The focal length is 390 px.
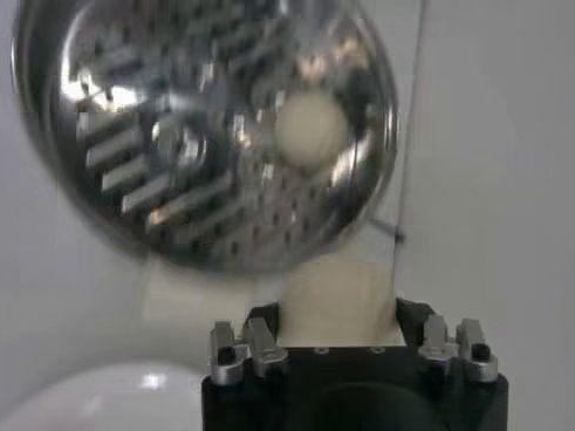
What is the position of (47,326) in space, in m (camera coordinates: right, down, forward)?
(-0.255, 0.118, 0.432)

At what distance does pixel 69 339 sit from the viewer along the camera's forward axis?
436 millimetres

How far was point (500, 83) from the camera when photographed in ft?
2.230

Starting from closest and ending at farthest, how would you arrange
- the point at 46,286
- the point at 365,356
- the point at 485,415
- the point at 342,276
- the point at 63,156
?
the point at 485,415 → the point at 365,356 → the point at 342,276 → the point at 63,156 → the point at 46,286

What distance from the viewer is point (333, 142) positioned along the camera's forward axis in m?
0.368

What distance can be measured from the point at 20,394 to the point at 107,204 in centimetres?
24.5

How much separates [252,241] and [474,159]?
48.3 centimetres

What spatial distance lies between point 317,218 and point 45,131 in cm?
23.9

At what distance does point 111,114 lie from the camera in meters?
0.341

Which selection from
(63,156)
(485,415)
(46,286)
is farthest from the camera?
(46,286)

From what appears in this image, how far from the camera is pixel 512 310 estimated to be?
0.647m

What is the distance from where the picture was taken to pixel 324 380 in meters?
0.146

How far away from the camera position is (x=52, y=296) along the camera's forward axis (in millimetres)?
437

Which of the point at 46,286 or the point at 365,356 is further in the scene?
the point at 46,286

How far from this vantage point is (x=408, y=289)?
584 millimetres

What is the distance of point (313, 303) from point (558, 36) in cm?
88.4

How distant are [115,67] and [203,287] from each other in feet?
0.675

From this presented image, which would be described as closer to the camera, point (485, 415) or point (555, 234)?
point (485, 415)

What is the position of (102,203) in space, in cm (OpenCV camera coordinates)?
(-15.0, -1.0, 32.8)

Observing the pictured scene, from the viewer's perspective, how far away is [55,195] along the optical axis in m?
0.452

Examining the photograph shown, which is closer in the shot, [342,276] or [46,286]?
[342,276]

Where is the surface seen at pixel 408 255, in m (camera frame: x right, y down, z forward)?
(0.191, 0.064, 0.594)

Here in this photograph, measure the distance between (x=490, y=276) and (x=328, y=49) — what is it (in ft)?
1.594
